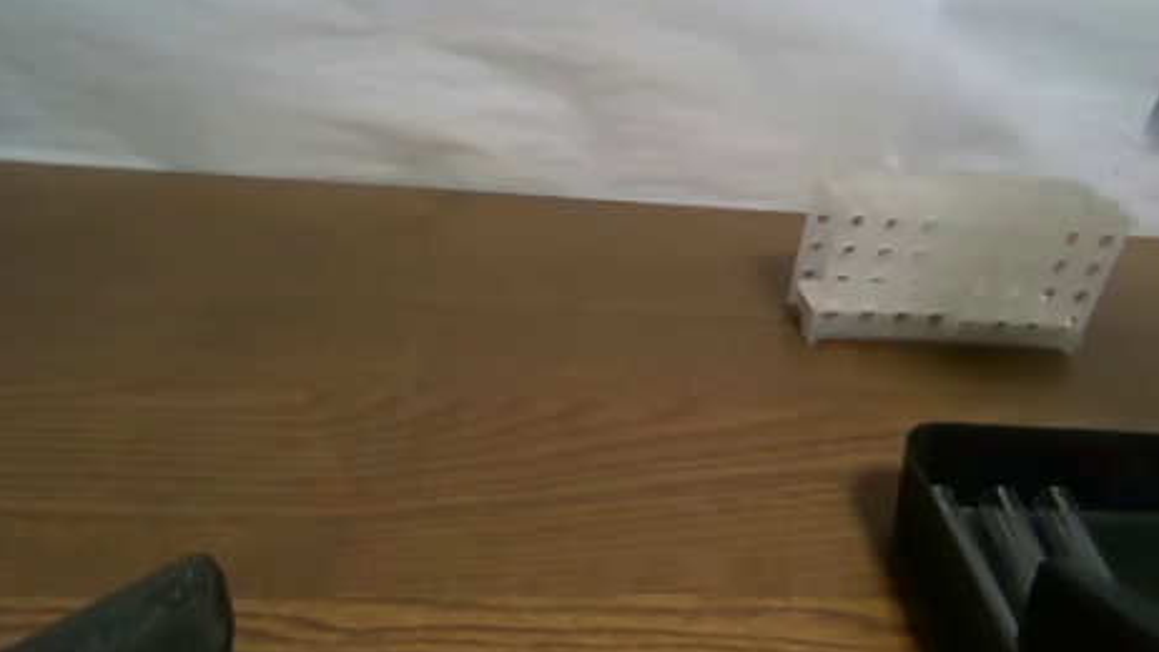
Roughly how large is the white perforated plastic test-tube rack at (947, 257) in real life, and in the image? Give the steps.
Actual size ≈ 18.7 cm
Opposite edges: (802, 253), (1116, 263)
Size in the image = √((1116 - 802)² + (263 - 253)²) = 314 px
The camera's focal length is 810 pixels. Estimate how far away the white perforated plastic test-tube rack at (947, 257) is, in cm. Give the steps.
Depth = focal length × actual size / size in the image = 810 × 18.7 / 314 = 48.2 cm
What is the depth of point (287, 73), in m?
0.577
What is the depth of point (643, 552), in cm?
32.8
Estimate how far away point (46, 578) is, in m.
0.288
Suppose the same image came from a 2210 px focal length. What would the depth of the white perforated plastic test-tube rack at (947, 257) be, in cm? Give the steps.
Depth = focal length × actual size / size in the image = 2210 × 18.7 / 314 = 131.6 cm
